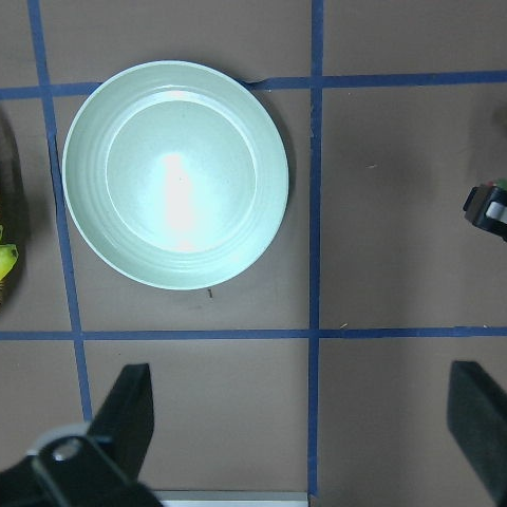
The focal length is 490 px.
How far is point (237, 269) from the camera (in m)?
0.452
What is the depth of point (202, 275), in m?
0.458
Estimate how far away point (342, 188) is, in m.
0.450
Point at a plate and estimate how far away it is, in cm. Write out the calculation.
Location: (176, 168)
Endpoints: (175, 61), (175, 288)
Size in the image = 288 - 61 = 227 px
True size ≈ 19.6 cm
Distance = focal length * true size / size in the image = 490 * 19.6 / 227 = 42.3 cm
